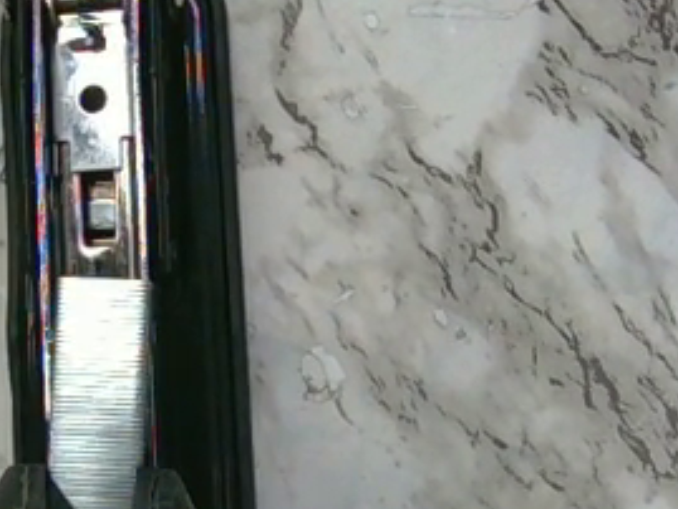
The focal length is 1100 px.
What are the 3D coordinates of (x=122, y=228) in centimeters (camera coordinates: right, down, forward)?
(-3.1, -0.4, 15.4)

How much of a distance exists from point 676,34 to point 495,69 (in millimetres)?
28

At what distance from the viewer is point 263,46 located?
0.603 feet

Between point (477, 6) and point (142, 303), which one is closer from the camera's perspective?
point (142, 303)

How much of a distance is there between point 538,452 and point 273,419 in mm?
43

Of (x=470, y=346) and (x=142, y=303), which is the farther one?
(x=470, y=346)

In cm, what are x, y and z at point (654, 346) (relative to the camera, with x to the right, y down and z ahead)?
(4.9, 1.5, 18.4)

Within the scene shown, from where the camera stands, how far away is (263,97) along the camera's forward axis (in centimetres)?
18.4

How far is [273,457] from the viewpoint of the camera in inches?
7.20

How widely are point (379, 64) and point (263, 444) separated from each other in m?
0.065

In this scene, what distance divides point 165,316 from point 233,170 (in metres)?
0.030

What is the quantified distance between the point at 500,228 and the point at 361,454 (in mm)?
43

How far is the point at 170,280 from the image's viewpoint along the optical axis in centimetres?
16.2

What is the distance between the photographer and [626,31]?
0.608 ft

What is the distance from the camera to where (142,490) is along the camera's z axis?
0.130 metres

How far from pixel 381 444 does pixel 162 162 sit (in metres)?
0.060

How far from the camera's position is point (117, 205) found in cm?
15.4

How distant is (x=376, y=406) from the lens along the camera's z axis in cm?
18.3

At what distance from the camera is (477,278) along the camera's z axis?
184 millimetres

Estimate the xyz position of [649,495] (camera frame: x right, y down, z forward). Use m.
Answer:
(0.049, 0.039, 0.184)
